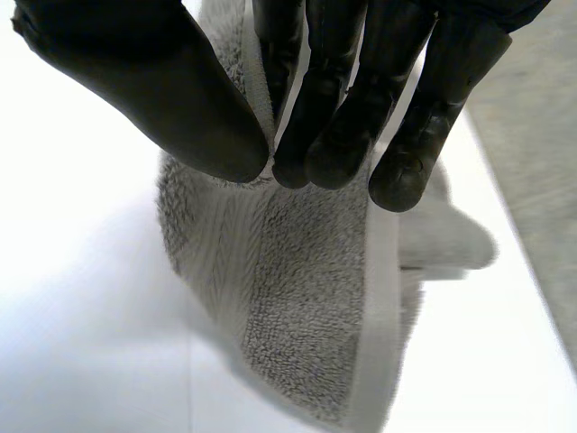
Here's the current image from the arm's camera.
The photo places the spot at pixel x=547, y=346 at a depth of 0.470 metres.
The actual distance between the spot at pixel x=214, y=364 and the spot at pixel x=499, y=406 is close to 0.328 metres.
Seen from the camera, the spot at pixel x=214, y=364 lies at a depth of 0.287 metres.
